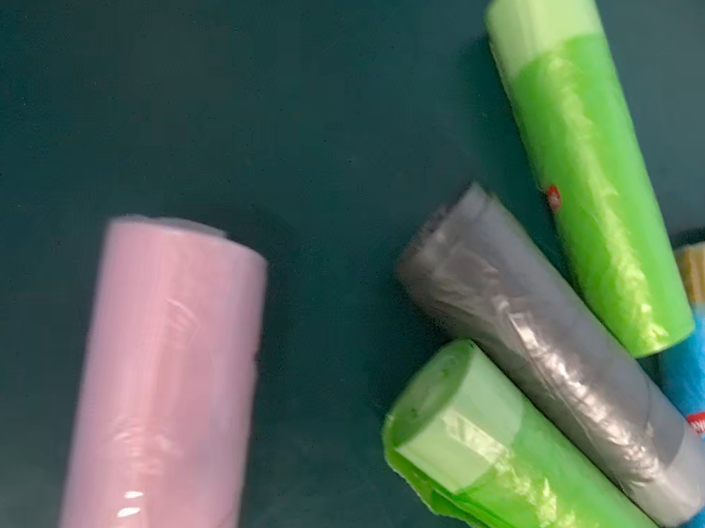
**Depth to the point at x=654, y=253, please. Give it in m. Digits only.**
0.165

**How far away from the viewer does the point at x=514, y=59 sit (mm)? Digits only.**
189

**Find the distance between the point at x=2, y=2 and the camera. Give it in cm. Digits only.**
17.5

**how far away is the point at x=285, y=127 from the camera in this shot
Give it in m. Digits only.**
0.187

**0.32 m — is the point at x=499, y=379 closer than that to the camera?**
yep

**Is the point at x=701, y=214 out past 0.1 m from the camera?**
yep

